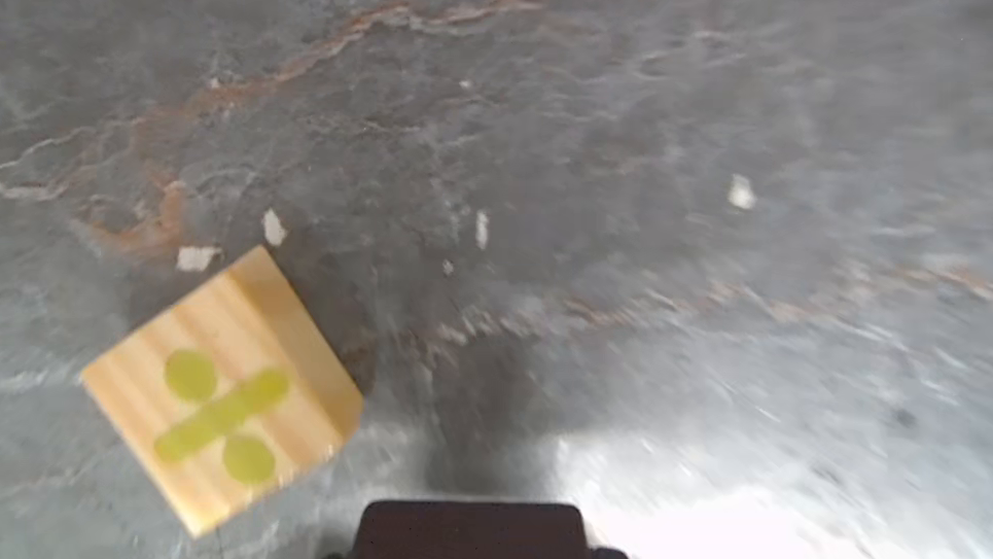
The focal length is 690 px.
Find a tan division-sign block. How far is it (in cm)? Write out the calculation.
Location: (224, 388)
Endpoints: (138, 460), (320, 332)
Apparent size = √((320 - 138)² + (460 - 332)²) = 223 px
Actual size ≈ 3.3 cm
Distance from the camera = focal length × actual size / apparent size = 690 × 3.3 / 223 = 10.2 cm
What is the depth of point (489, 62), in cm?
10.3
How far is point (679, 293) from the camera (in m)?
0.108
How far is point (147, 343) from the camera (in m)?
0.101
